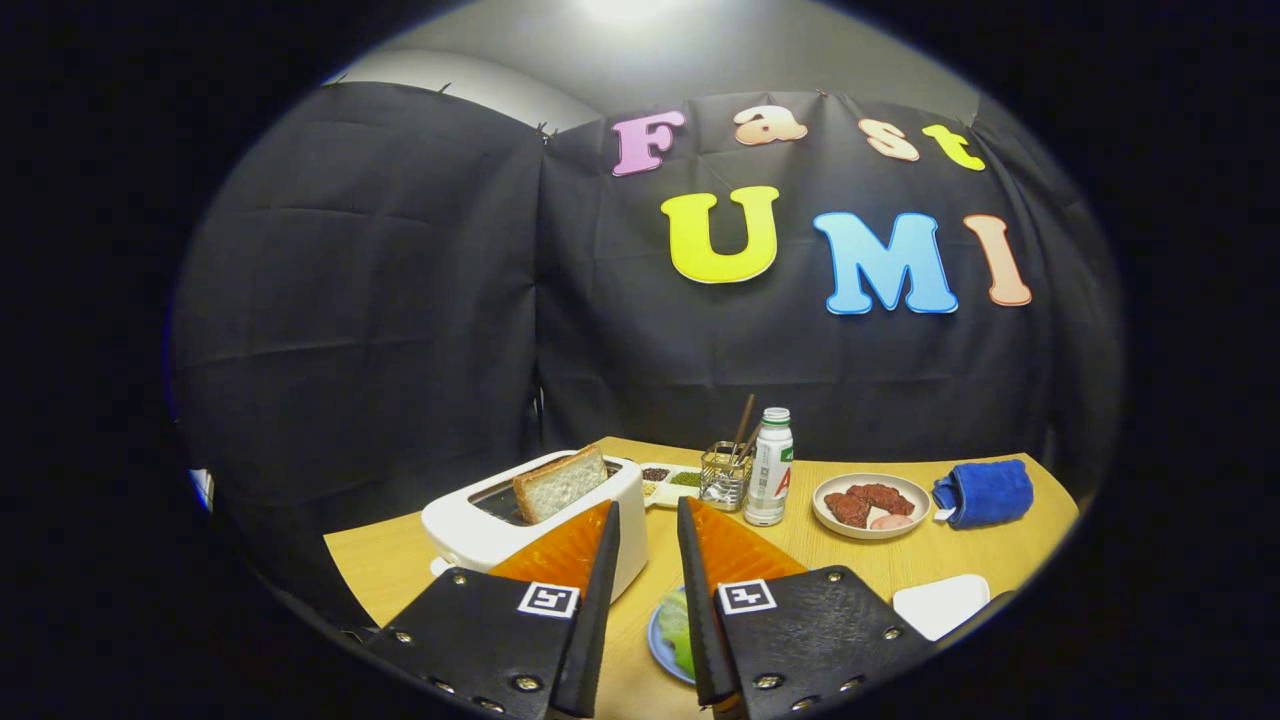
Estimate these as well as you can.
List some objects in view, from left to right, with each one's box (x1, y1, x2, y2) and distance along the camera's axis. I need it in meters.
1. white toaster: [421, 450, 648, 602]; 0.201 m
2. bread slice: [512, 444, 608, 524]; 0.253 m
3. colorful foam letter: [613, 111, 685, 177]; 0.839 m
4. white tray: [639, 463, 700, 509]; 0.533 m
5. colorful foam letter: [661, 186, 779, 284]; 0.803 m
6. metal wire basket: [699, 441, 752, 512]; 0.509 m
7. white bottle: [744, 408, 793, 526]; 0.421 m
8. colorful foam letter: [813, 212, 958, 314]; 0.557 m
9. red meat patty: [824, 493, 871, 529]; 0.392 m
10. red meat patty: [846, 483, 915, 516]; 0.412 m

